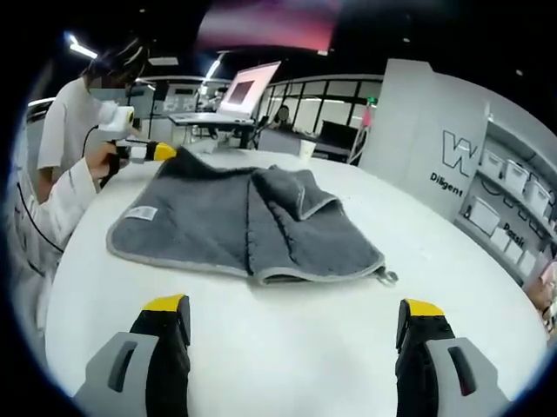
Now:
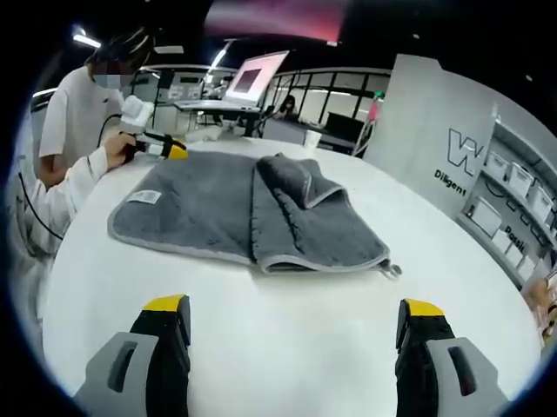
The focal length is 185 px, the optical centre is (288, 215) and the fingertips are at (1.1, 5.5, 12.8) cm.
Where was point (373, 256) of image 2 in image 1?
[368, 264]
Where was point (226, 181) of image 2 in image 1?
[221, 195]
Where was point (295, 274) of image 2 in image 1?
[291, 285]
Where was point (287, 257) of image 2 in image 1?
[283, 269]
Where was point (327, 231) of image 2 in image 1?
[322, 242]
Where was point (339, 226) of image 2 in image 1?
[334, 236]
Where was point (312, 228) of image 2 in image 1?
[307, 240]
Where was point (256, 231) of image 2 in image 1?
[252, 244]
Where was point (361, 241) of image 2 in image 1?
[356, 250]
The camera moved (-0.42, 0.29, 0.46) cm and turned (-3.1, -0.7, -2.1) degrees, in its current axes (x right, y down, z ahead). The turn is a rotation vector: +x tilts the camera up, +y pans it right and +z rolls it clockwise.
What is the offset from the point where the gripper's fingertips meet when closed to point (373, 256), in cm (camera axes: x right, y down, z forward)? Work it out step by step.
Same point in image 1: (368, 264)
Lens distortion: small
Without the rotation = (368, 264) rotated by (3.1, 0.7, 2.1) degrees = (368, 257)
Shift in x = 368 - 373 = -5 px, too small to triangulate
Estimated depth ≈ 20.2 cm
Right of the camera ≈ 10.2 cm
Down from the camera ≈ 4.9 cm
Offset = (right, down, depth) - fingertips = (10.2, 4.9, 20.2) - (1.1, 5.5, 12.8) = (9.1, -0.6, 7.4) cm
Between the fingers? no
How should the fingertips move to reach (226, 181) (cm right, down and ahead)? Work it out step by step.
Same point in image 1: (221, 195)
Lens distortion: small
Without the rotation = (221, 195) rotated by (3.1, 0.7, 2.1) degrees = (224, 182)
Shift in x = 224 - 226 = -2 px, too small to triangulate
Estimated depth ≈ 30.4 cm
Right of the camera ≈ -10.8 cm
Down from the camera ≈ -6.1 cm
Offset = (right, down, depth) - fingertips = (-10.8, -6.1, 30.4) - (1.1, 5.5, 12.8) = (-11.9, -11.6, 17.6) cm
Between the fingers? no
